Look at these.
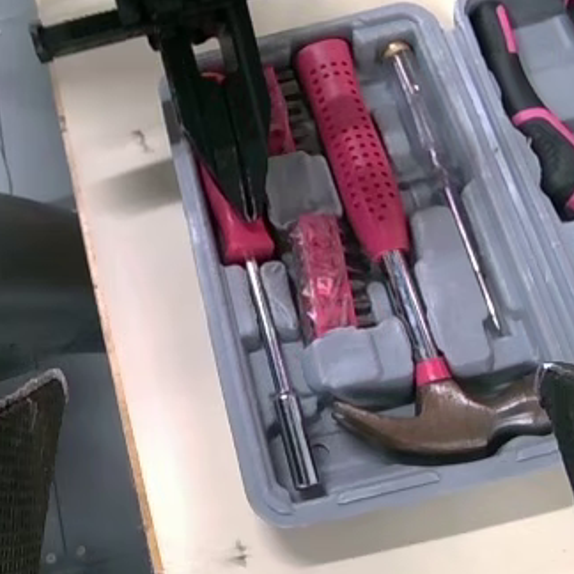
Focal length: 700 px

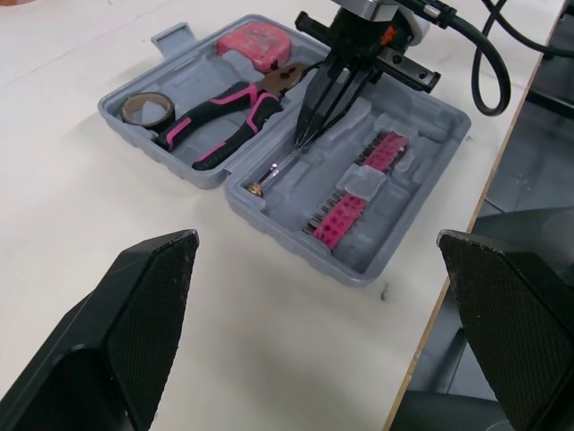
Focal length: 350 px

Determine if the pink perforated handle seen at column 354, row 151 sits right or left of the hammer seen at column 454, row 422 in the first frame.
Left.
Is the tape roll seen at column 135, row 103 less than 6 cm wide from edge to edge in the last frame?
Yes.
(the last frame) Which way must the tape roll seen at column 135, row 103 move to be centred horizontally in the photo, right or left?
Right.
